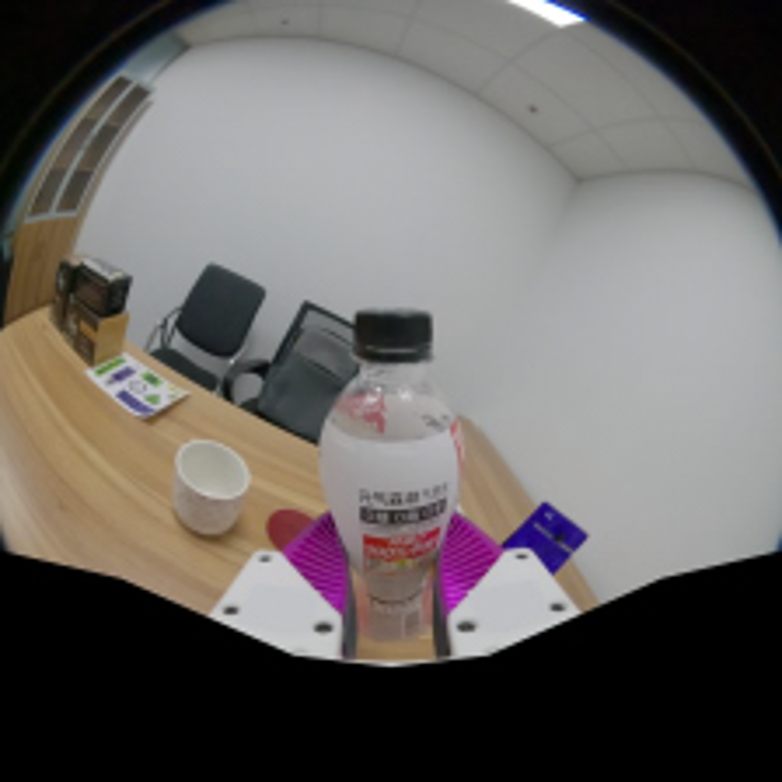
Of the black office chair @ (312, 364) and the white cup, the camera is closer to the white cup.
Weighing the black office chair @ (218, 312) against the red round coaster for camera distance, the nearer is the red round coaster.
